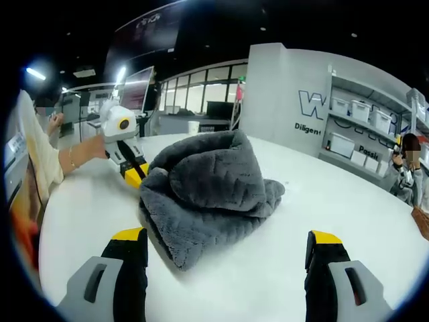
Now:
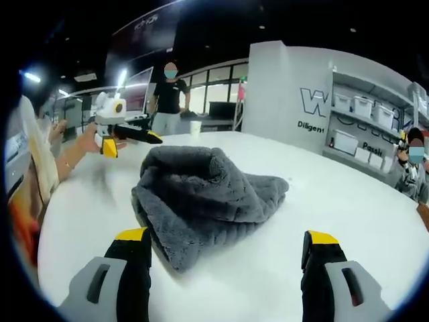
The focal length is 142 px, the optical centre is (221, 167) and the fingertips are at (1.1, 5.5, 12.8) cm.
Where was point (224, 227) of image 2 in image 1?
[226, 227]
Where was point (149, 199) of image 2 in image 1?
[152, 200]
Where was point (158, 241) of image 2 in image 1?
[162, 241]
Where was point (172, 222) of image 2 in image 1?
[176, 223]
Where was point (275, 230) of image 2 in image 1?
[273, 232]
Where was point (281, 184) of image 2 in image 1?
[277, 188]
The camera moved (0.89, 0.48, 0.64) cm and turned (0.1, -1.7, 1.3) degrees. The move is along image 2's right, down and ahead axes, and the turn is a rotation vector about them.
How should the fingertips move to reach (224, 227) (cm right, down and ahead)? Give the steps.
In image 1: (226, 227)
Lens distortion: small
With the camera's turn undone = (226, 227) rotated by (-0.1, 1.7, -1.3) degrees = (232, 227)
Disparity in x = 232 - 224 = 8 px, too small to triangulate
Depth by eye ≈ 16.2 cm
Right of the camera ≈ 0.4 cm
Down from the camera ≈ 7.3 cm
Offset = (right, down, depth) - fingertips = (0.4, 7.3, 16.2) - (1.1, 5.5, 12.8) = (-0.7, 1.8, 3.4) cm
If I closed now, would that point be between the fingertips? no
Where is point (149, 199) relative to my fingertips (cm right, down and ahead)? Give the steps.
In image 1: (152, 200)
Lens distortion: too large to triangulate
Depth by eye ≈ 17.2 cm
Right of the camera ≈ -9.8 cm
Down from the camera ≈ 4.4 cm
Offset = (right, down, depth) - fingertips = (-9.8, 4.4, 17.2) - (1.1, 5.5, 12.8) = (-10.9, -1.1, 4.4) cm
If I closed now, would that point be between the fingertips? no
